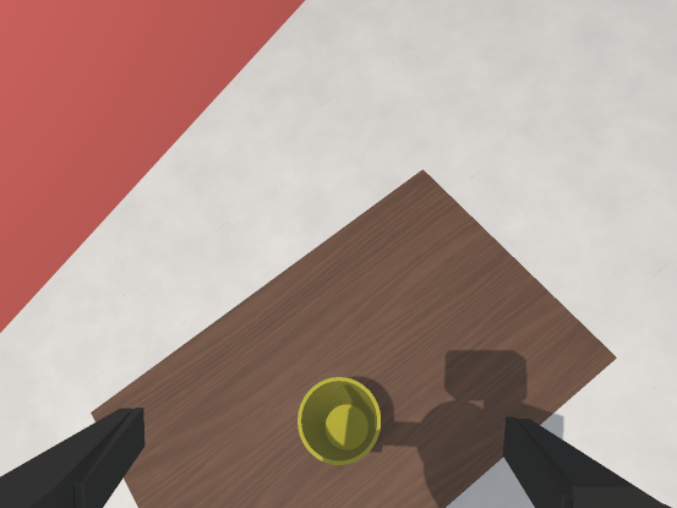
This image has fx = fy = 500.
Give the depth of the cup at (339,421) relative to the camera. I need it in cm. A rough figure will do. 47
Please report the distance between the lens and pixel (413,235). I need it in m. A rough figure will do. 0.54
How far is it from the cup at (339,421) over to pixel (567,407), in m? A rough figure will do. 0.21
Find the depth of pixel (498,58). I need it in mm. 627
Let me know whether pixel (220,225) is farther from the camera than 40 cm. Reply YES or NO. YES.
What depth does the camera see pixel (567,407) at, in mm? 465
